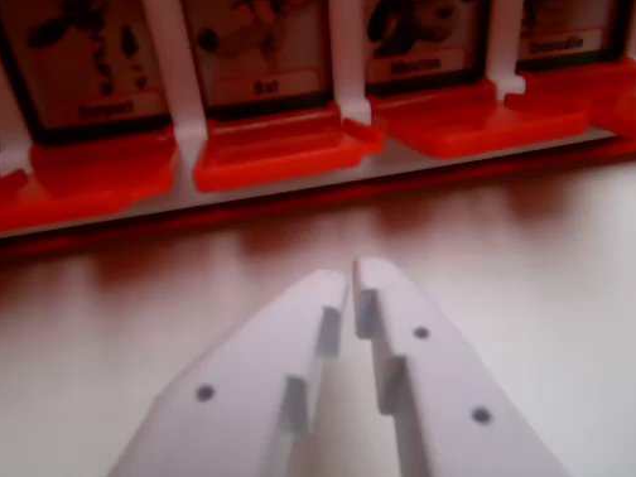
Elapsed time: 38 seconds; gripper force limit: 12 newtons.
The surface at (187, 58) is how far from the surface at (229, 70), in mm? around 9 mm
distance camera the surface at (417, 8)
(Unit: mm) around 85 mm
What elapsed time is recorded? The recorded elapsed time is 38 seconds.
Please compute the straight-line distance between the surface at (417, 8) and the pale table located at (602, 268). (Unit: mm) around 70 mm
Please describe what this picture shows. A pale two-fingered gripper points across a white surface toward a red game board holding a row of illustrated animal cards with red flaps folded down.
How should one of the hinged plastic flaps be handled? Lift it gently by its free edge.
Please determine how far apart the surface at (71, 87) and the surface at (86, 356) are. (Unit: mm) around 53 mm
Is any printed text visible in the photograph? Yes, there is printed text in view.
